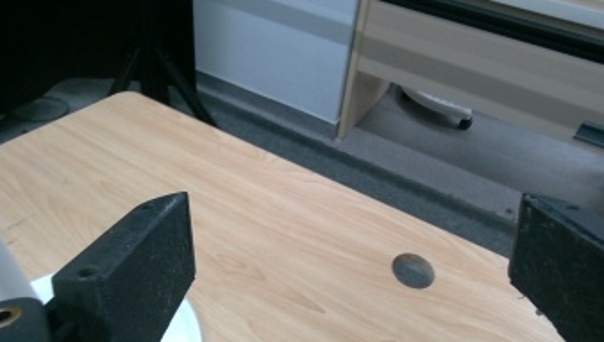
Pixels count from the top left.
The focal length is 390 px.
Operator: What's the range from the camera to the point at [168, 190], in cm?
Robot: The depth is 50.0 centimeters.
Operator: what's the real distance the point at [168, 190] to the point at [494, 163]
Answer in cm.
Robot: Somewhere around 159.5 centimeters.
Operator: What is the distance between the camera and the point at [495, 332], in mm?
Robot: 381 millimeters.
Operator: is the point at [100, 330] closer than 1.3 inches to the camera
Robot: No
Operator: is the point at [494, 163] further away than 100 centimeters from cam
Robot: Yes
